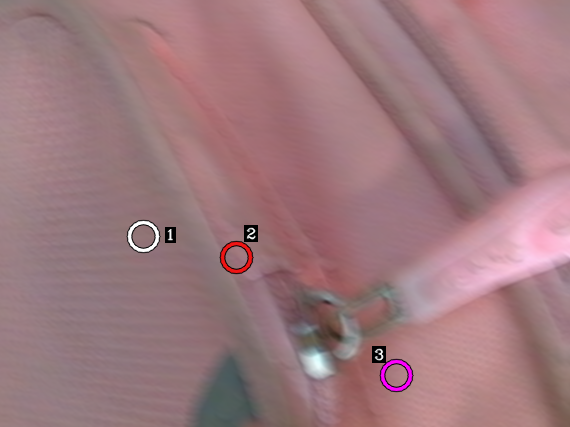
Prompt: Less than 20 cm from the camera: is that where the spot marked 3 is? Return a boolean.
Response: True

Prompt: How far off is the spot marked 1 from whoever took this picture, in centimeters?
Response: 9.6

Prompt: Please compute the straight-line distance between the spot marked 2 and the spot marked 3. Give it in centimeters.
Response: 2.9

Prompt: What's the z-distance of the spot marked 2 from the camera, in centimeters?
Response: 8.2

